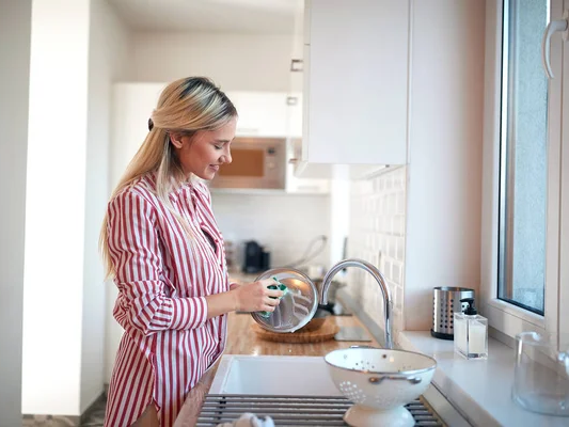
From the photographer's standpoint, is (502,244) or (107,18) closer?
(502,244)

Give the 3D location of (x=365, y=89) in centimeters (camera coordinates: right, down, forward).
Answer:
(26, -39, 190)

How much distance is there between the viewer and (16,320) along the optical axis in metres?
2.15

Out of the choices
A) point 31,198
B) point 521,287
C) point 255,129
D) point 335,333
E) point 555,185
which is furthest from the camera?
point 255,129

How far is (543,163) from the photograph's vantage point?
5.18 feet

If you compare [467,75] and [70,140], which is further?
[70,140]

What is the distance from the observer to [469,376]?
4.46 feet

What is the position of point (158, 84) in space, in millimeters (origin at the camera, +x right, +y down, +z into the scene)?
(-871, -890, 4140)

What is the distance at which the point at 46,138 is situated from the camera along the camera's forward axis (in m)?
3.63

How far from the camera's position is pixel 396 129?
1.90 metres

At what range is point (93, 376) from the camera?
3.82 m

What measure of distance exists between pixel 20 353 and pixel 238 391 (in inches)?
38.9

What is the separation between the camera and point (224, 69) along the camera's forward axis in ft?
15.5

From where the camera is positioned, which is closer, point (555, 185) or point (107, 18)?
point (555, 185)

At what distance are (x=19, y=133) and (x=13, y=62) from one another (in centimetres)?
26

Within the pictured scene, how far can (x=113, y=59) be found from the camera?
13.7 feet

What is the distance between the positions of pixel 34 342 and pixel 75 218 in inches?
30.7

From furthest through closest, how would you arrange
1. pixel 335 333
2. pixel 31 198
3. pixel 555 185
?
1. pixel 31 198
2. pixel 335 333
3. pixel 555 185

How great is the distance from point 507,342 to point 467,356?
0.22 metres

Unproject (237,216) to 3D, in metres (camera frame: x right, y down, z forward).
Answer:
(-0.38, 0.02, 4.86)

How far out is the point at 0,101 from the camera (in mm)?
2154

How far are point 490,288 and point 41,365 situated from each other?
281cm

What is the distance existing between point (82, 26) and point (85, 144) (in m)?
0.72
